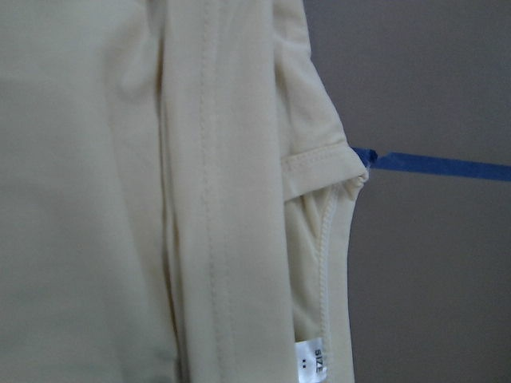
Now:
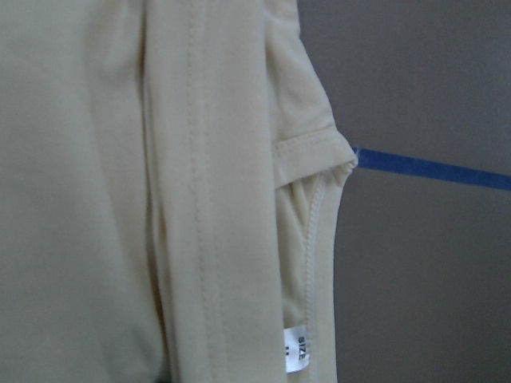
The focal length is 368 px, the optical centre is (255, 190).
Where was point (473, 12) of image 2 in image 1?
[492, 17]
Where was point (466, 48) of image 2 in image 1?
[487, 52]
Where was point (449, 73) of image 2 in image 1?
[471, 78]
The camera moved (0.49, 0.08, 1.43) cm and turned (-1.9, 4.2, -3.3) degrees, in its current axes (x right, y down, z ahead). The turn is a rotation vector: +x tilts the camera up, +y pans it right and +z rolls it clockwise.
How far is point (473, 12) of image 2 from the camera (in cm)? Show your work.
In image 1: (492, 17)
Lens distortion: small
With the camera's turn undone = (492, 17) rotated by (1.9, -4.2, 3.3) degrees = (468, 23)
Parallax in y = 23 - 12 = 11 px
Pixels from centre = 23 - 190 = -167 px
Depth = (focal length × move down - pixels from centre × move ahead) / parallax = (368 × 0.08 - (-167) × 1.43) / 11 = (29.44 - (-238.81)) / 11 = 268.25 / 11 = 24.4 cm
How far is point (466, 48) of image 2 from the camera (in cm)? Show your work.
In image 1: (487, 52)
Lens distortion: small
With the camera's turn undone = (487, 52) rotated by (1.9, -4.2, 3.3) degrees = (461, 57)
Parallax in y = 57 - 48 = 9 px, too small to triangulate
Estimated depth ≈ 24.1 cm
